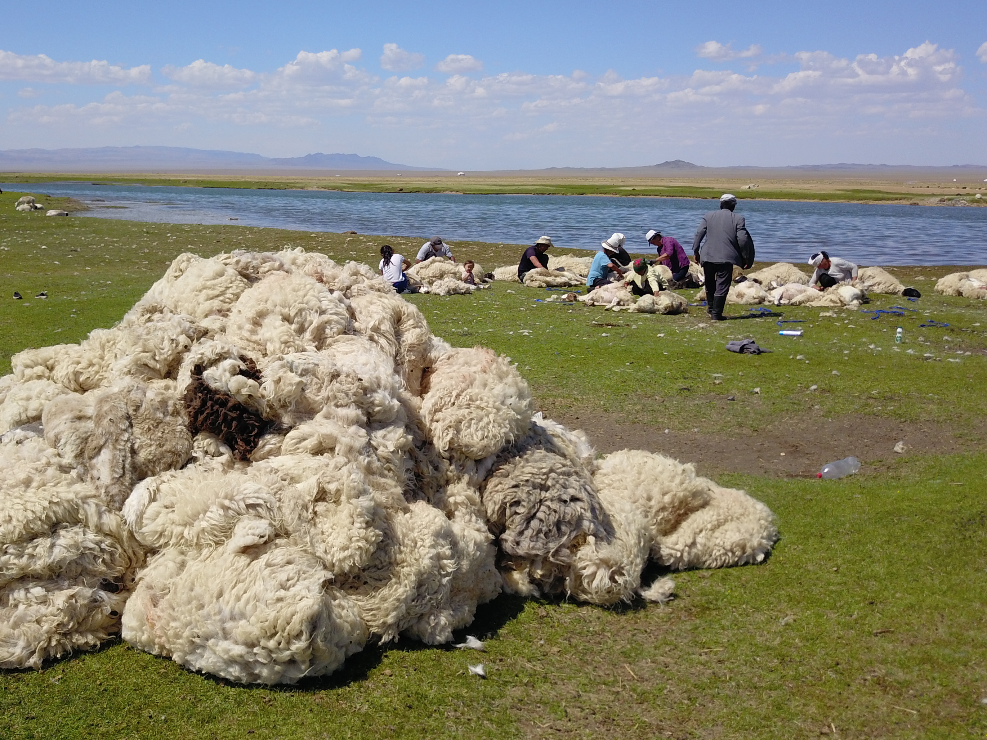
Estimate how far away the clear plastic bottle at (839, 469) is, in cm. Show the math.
Endpoints: (817, 476), (859, 462)
Real span ~ 39.2 cm
Span in pixels = sqrt((859 - 817)**2 + (476 - 462)**2) = 44 px
Focal length ~ 880 px
Distance = focal length * real span / span in pixels = 880 * 39.2 / 44 = 784.0 cm
